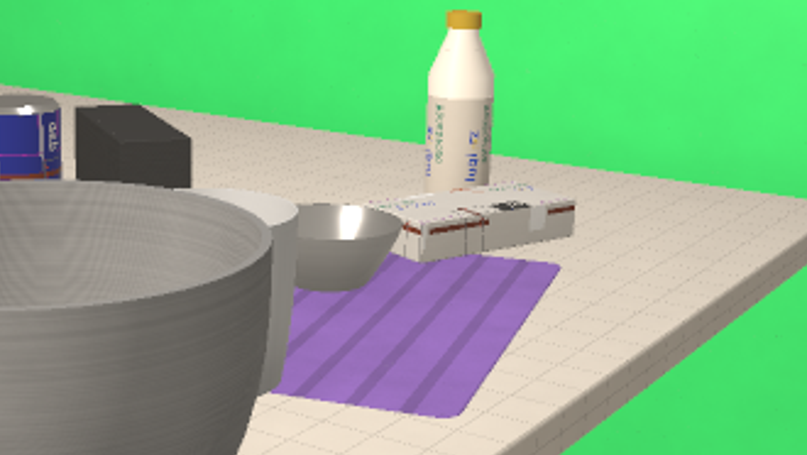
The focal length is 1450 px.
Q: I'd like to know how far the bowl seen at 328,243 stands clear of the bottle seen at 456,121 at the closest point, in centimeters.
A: 16.6
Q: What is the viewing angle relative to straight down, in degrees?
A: 76
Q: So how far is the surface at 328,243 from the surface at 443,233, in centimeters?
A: 14.6
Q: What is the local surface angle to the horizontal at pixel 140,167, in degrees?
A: 90
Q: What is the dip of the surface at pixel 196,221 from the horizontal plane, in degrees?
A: 90
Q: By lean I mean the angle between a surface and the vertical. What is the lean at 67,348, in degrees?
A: 1
